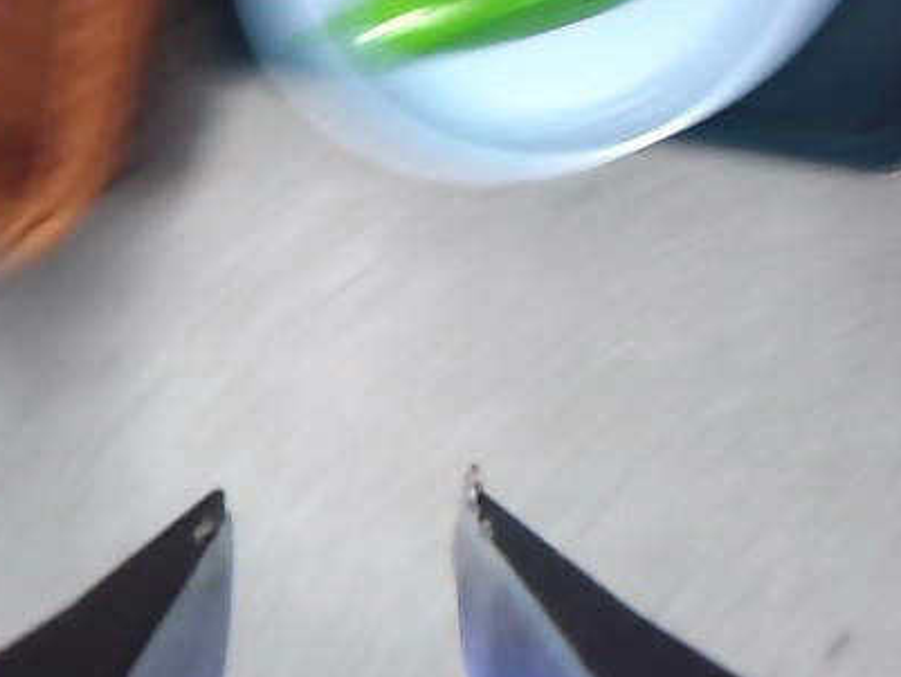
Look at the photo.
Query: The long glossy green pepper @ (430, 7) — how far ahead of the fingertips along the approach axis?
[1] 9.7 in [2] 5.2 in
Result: 1
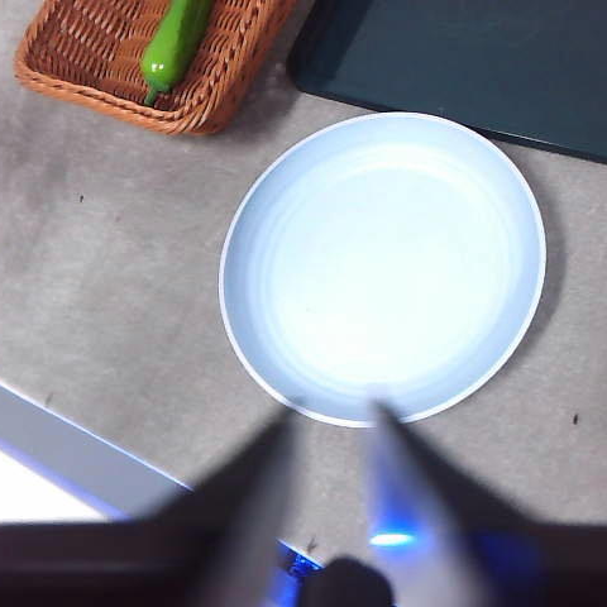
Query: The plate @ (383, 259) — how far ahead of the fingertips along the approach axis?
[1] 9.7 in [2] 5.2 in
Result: 1
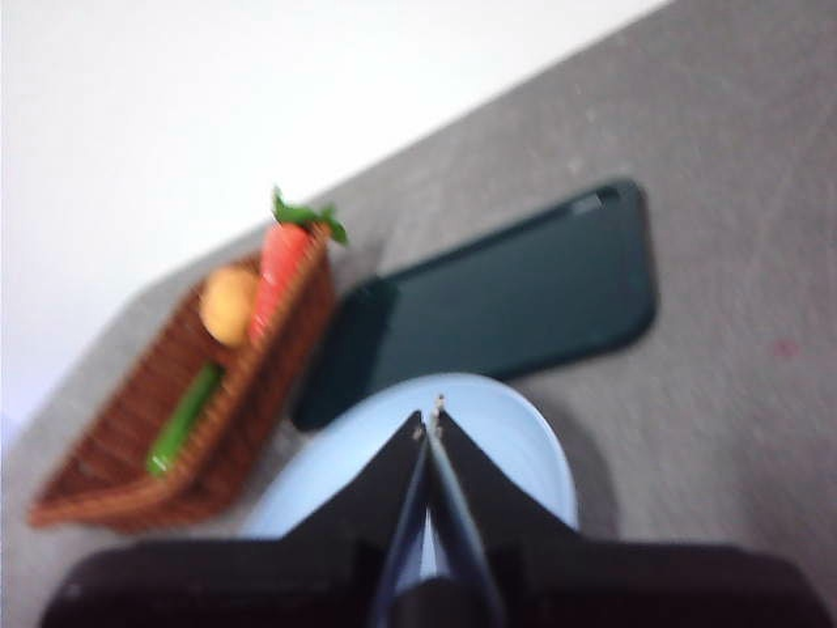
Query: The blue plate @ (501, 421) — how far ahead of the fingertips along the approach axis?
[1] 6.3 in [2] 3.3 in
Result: 1
